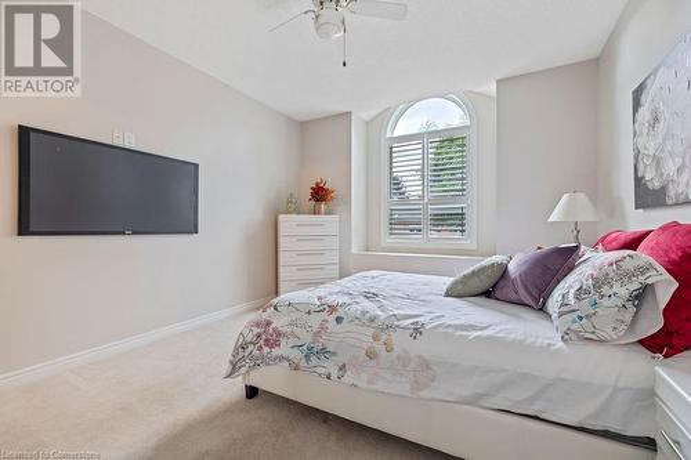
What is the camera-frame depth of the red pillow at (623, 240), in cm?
159.1
